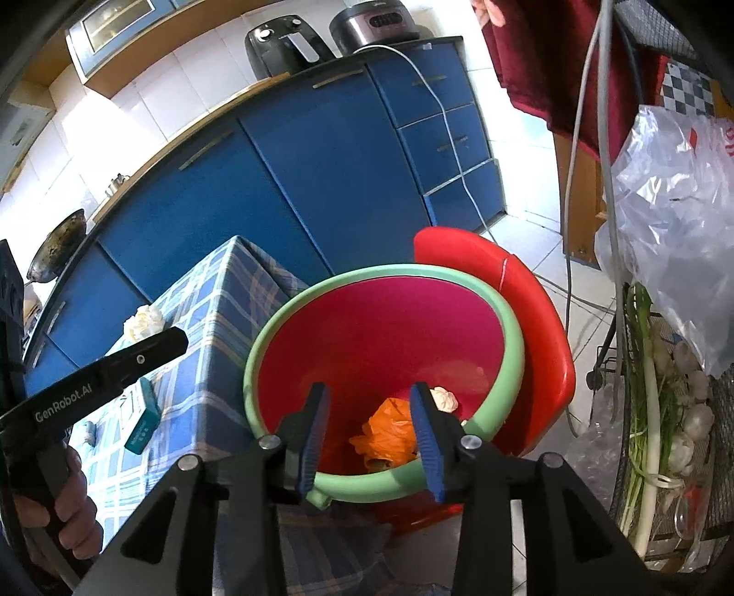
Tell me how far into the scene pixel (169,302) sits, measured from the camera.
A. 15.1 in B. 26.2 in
A
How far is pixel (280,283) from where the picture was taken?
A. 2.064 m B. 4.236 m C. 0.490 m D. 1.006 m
C
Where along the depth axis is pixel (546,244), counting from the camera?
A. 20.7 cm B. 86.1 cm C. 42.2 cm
B
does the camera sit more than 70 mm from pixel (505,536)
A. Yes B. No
B
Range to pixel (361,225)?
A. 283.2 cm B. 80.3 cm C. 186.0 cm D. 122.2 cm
B
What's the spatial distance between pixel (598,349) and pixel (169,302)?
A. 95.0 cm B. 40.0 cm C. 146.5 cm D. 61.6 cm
A
